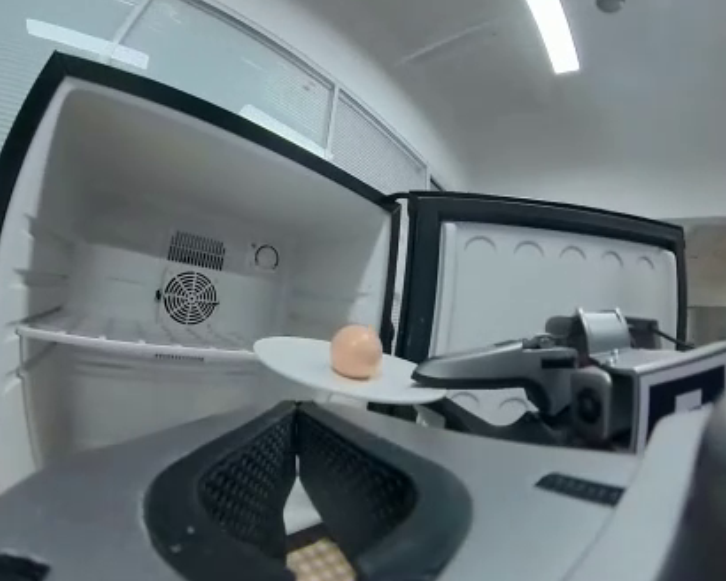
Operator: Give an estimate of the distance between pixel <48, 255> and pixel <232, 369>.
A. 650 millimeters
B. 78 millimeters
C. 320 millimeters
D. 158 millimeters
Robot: C. 320 millimeters
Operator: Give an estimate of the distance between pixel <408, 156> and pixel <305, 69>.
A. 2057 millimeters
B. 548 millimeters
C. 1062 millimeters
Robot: C. 1062 millimeters
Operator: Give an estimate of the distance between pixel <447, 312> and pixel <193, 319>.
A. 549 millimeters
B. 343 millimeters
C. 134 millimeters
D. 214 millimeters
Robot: B. 343 millimeters
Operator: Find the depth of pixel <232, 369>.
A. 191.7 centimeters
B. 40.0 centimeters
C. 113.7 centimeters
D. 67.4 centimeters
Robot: B. 40.0 centimeters
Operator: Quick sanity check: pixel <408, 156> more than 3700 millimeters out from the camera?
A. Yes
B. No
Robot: B. No
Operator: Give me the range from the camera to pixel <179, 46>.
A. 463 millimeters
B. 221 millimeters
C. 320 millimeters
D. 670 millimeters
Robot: D. 670 millimeters
